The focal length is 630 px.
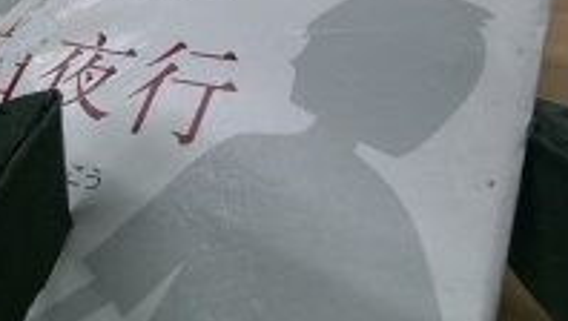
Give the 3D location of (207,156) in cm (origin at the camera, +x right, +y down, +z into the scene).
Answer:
(-1.1, -0.1, 9.0)

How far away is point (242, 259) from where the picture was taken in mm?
82

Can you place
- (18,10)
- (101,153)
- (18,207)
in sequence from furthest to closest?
(18,10) → (101,153) → (18,207)

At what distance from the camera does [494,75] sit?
8.6 centimetres

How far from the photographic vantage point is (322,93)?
0.297 feet

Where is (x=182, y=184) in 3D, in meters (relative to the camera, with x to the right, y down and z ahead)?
(-0.015, 0.003, 0.089)

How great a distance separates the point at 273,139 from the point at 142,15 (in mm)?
39

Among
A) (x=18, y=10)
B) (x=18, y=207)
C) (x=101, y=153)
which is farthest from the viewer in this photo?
(x=18, y=10)

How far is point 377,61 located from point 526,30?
21 millimetres

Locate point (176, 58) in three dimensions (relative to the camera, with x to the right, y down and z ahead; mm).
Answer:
(-18, -17, 99)

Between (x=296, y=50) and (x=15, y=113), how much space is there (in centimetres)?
4.2

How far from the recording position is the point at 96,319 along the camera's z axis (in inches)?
3.27

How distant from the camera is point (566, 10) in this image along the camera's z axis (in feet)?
0.484

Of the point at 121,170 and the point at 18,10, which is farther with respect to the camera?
the point at 18,10

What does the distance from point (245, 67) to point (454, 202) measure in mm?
37

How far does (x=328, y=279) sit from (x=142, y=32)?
0.181ft

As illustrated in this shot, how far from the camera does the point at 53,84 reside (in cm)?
10.5

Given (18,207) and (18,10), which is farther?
(18,10)

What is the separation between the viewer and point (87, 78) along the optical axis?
4.08 inches

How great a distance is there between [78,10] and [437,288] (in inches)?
3.29

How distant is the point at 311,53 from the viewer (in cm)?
9.4

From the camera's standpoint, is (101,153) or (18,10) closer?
(101,153)

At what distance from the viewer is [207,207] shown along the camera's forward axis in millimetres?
86
